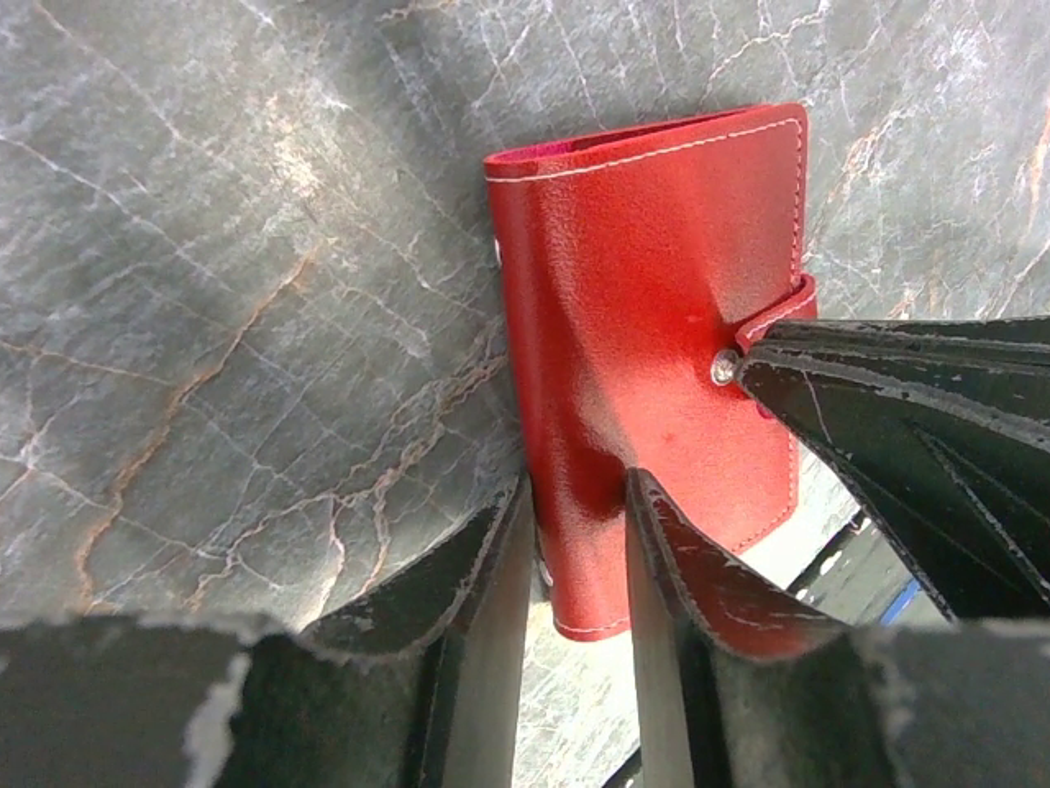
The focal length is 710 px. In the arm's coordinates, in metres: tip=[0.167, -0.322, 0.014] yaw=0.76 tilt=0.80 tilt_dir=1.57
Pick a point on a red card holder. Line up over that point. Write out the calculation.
Red card holder: pixel (647, 212)
Where the gripper would land: (574, 484)
Gap right in the picture ≈ 0.011 m
Gap up in the picture ≈ 0.055 m
Picture right, in the arm's axes = (cos(yaw), sin(yaw)) = (cos(0.76), sin(0.76)) = (0.725, 0.689)
Picture up, in the arm's axes = (-sin(yaw), cos(yaw)) = (-0.689, 0.725)
Move = gap right × picture right + gap up × picture up = 0.011 × (0.725, 0.689) + 0.055 × (-0.689, 0.725) = (-0.030, 0.047) m
Goal = tip + move = (0.167, -0.322) + (-0.030, 0.047) = (0.137, -0.275) m
Distance to move = √((-0.030)² + 0.047²) = 0.056 m
Lined up already (within 0.02 m)? 0.056 ≥ 0.02, so no
